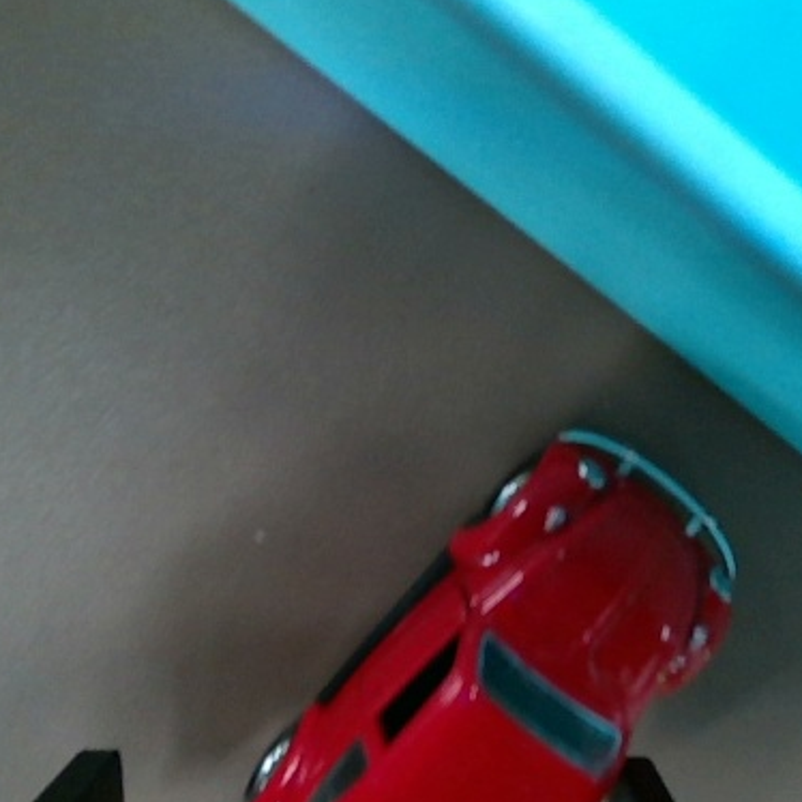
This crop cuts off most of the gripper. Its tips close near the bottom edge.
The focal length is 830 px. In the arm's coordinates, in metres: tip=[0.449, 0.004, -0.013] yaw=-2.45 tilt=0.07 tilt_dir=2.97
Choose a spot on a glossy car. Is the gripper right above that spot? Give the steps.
Glossy car: at (462, 747)
Going straight down, the gripper lands at: (373, 775)
Offset right in the image ≈ 0.016 m
Offset up in the image ≈ 0.022 m
Image right, in the arm's axes = (cos(yaw), sin(yaw)) = (cos(-2.45), sin(-2.45)) = (-0.770, -0.638)
Image up, in the arm's axes = (-sin(yaw), cos(yaw)) = (0.638, -0.770)
Move = offset right × image right + offset up × image up = 0.016 × (-0.770, -0.638) + 0.022 × (0.638, -0.770) = (0.002, -0.027) m
Target = tip + move = (0.449, 0.004) + (0.002, -0.027) = (0.451, -0.023) m
Length of the move = √(0.002² + (-0.027)²) = 0.027 m
Lined up (within 0.02 m)? 0.027 ≥ 0.02, so no
